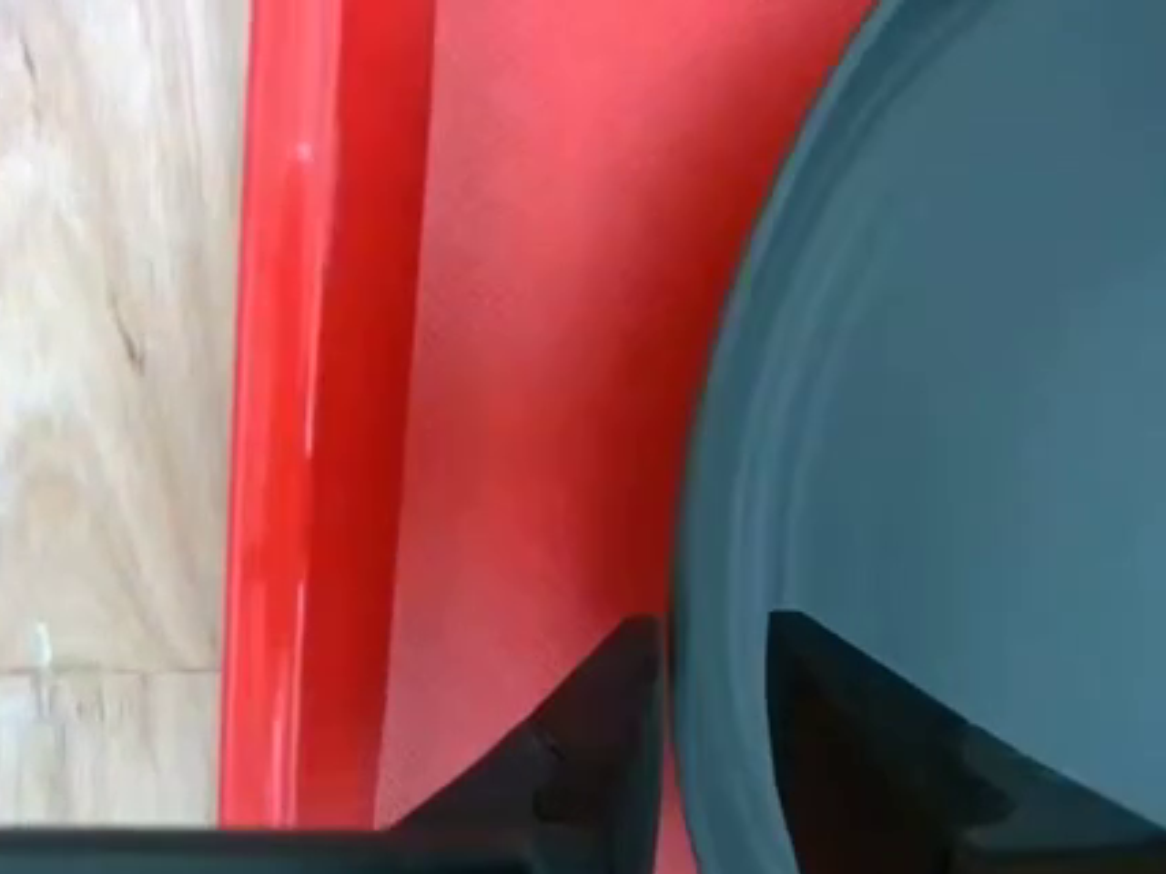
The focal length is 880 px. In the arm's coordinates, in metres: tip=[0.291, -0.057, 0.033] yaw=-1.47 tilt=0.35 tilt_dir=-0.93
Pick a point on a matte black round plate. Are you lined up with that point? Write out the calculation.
Matte black round plate: at (1090, 441)
Going straight down, the gripper lands at: (611, 561)
Error right in the image ≈ 0.087 m
Error up in the image ≈ 0.018 m
Image right, in the arm's axes = (cos(yaw), sin(yaw)) = (cos(-1.47), sin(-1.47)) = (0.101, -0.995)
Image up, in the arm's axes = (-sin(yaw), cos(yaw)) = (0.995, 0.101)
Move = error right * image right + error up * image up = 0.087 * (0.101, -0.995) + 0.018 * (0.995, 0.101) = (0.027, -0.085) m
Goal = tip + move = (0.291, -0.057) + (0.027, -0.085) = (0.318, -0.142) m
Distance to move = sqrt(0.027^2 + (-0.085)^2) = 0.089 m
Lined up (within 0.02 m)? 0.089 >= 0.02, so no
